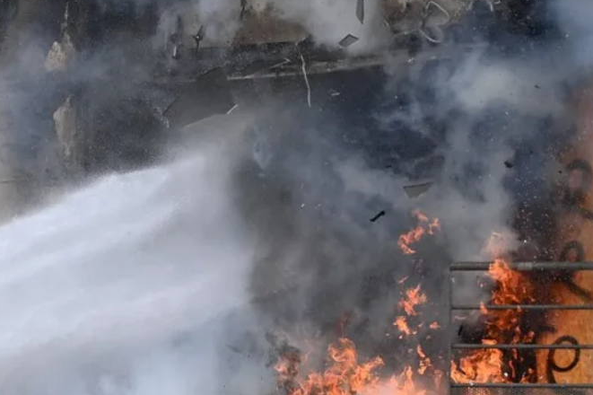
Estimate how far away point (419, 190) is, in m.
8.023
